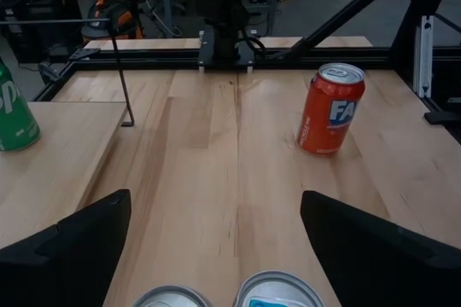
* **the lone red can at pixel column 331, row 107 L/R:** Right
